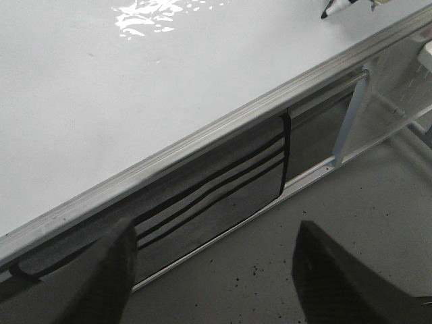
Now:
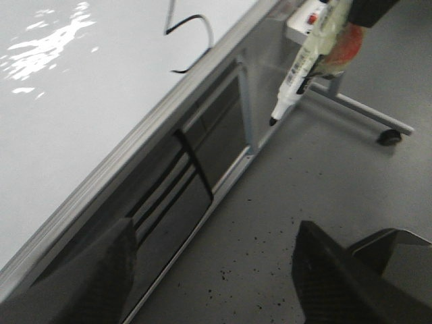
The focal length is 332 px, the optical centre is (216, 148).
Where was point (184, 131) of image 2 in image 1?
[291, 117]
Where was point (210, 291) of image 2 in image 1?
[237, 279]
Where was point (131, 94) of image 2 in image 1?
[274, 63]
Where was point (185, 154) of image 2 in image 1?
[283, 139]
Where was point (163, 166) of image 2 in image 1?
[261, 141]
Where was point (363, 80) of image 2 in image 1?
out of view
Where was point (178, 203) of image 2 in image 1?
[255, 182]
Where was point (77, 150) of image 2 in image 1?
[215, 96]
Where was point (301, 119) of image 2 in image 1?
[385, 154]
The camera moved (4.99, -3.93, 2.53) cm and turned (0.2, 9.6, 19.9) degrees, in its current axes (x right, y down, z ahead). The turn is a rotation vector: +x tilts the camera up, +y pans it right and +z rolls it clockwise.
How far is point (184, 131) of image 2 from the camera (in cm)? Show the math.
Same point in image 1: (291, 117)
Lens distortion: small
With the camera's turn undone = (291, 117) rotated by (-0.2, -9.6, -19.9) degrees = (221, 105)
Shift in x = 221 − 184 = 37 px
Pixels from centre = 221 − 216 = 5 px
Depth = (focal length × move right − pixels from centre × move ahead) ÷ shift = (332 × 4.99 − 5 × 2.53) ÷ 37 = (1656.68 − 12.65) ÷ 37 = 1644.03 ÷ 37 = 44.4 cm
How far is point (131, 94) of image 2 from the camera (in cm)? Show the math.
Same point in image 1: (274, 63)
Lens distortion: small
With the camera's turn undone = (274, 63) rotated by (-0.2, -9.6, -19.9) degrees = (187, 60)
Shift in x = 187 − 131 = 56 px
Pixels from centre = 187 − 216 = -29 px
Depth = (focal length × move right − pixels from centre × move ahead) ÷ shift = (332 × 4.99 − (-29) × 2.53) ÷ 56 = (1656.68 − (-73.37)) ÷ 56 = 1730.05 ÷ 56 = 30.9 cm
